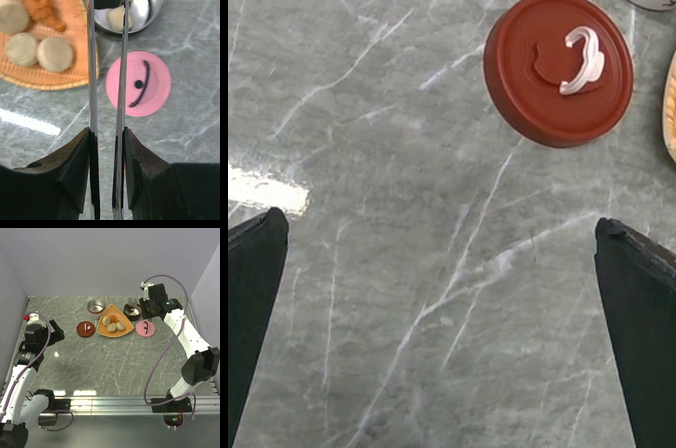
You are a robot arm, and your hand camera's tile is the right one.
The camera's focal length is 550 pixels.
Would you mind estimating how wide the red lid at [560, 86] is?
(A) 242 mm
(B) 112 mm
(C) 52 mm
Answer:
(B)
